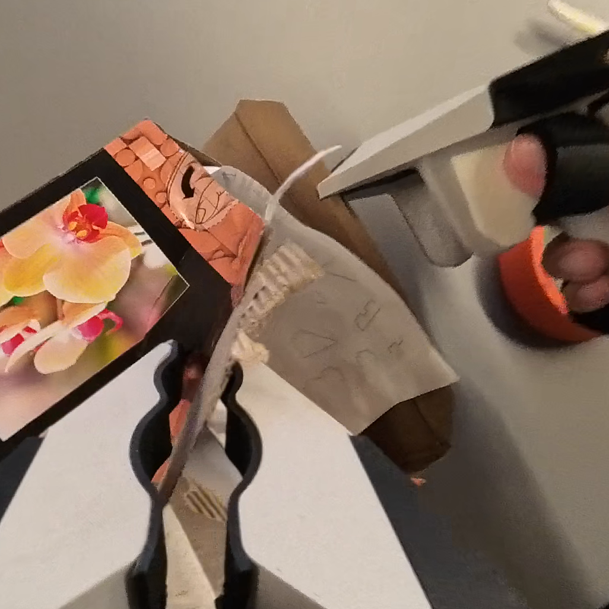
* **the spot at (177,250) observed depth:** 17.4 centimeters
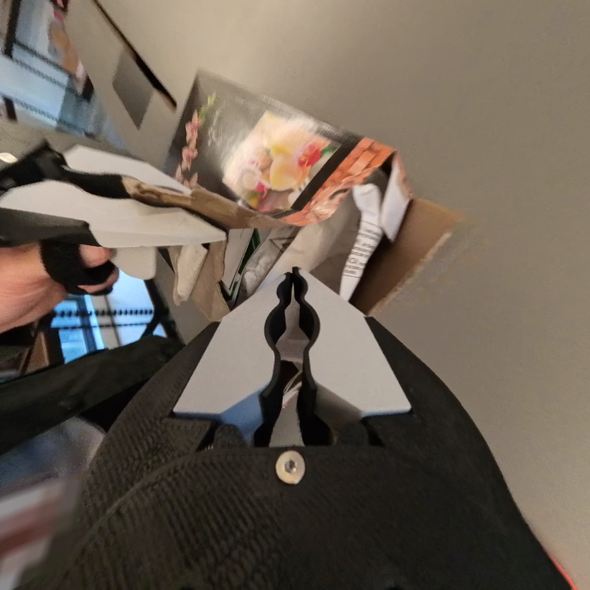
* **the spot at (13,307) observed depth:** 15.7 centimeters
